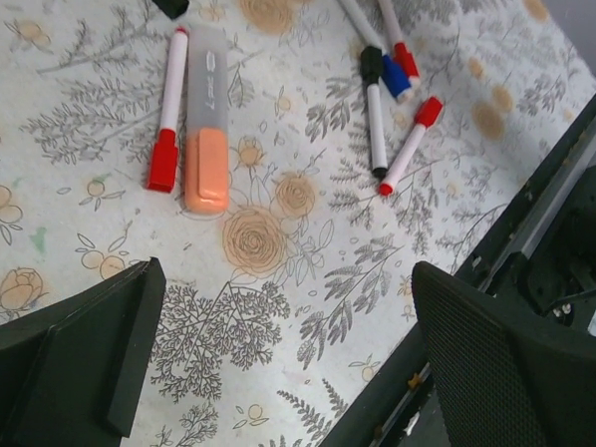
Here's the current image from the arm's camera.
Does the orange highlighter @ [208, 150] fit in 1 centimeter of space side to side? no
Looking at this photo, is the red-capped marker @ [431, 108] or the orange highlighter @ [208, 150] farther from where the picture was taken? the red-capped marker
